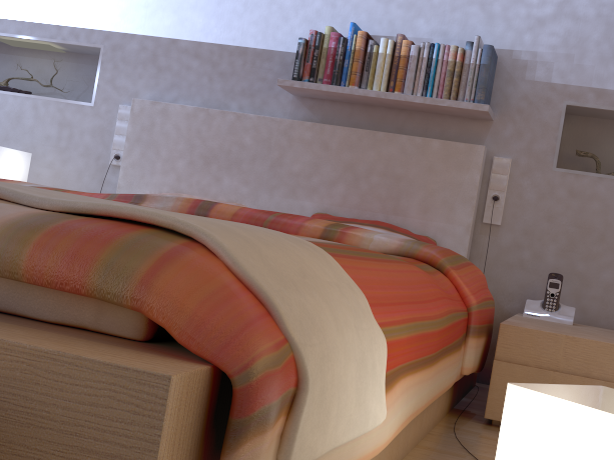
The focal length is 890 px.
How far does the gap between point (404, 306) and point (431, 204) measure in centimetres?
200

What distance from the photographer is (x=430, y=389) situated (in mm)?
1986

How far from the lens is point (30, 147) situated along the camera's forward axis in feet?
14.6

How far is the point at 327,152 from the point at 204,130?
23.1 inches

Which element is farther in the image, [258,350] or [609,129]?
[609,129]

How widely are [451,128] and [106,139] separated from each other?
165 centimetres

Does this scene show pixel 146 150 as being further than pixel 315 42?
Yes

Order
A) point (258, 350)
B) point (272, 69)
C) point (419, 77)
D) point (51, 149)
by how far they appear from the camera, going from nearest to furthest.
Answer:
point (258, 350) < point (419, 77) < point (272, 69) < point (51, 149)

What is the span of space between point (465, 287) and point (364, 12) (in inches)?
68.6

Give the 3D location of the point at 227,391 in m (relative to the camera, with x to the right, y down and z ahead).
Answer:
(-0.09, 0.18, 0.98)

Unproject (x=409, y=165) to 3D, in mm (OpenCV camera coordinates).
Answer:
(435, -275, 3760)

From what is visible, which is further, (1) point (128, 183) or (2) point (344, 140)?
(1) point (128, 183)

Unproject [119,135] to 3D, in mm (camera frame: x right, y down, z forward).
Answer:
(-880, -447, 4270)

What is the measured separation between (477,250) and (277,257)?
8.82 feet

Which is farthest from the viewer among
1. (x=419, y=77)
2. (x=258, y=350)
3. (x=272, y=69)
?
(x=272, y=69)

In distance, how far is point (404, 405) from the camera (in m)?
1.68

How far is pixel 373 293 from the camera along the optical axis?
1587 millimetres

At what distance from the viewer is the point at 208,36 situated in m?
4.18

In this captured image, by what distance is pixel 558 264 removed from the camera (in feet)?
12.0

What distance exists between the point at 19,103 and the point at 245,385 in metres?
3.88

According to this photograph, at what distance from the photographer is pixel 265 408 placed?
0.93 meters

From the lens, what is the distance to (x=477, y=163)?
367 centimetres

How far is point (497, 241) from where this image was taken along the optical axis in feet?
12.2
